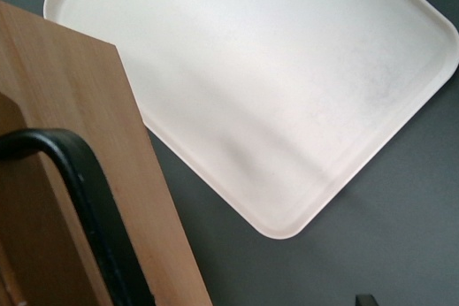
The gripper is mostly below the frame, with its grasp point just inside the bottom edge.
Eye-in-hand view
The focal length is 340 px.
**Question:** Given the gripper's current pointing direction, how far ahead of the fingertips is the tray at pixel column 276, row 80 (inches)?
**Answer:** 8 in more.

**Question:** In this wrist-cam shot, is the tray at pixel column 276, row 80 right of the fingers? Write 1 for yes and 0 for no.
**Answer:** 1

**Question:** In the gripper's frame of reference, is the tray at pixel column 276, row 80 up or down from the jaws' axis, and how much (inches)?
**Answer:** Go 5 in up.

